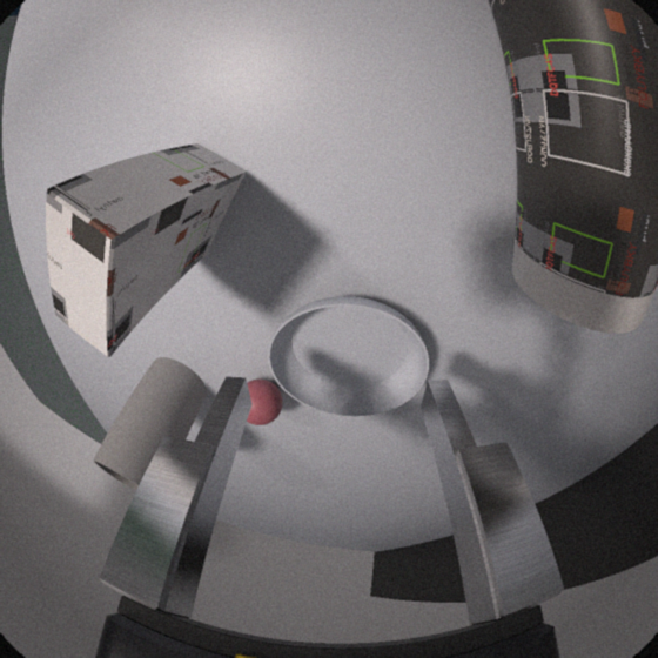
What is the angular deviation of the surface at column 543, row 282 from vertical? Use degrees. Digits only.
22
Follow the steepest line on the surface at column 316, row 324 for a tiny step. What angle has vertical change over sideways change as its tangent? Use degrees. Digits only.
0
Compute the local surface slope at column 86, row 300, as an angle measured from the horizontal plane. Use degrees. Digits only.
0
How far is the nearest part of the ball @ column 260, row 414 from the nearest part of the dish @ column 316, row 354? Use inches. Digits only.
0.6
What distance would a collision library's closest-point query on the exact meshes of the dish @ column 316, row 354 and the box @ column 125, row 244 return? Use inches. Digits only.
2.2
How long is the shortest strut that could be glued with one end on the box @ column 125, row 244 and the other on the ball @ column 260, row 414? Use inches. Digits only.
3.6
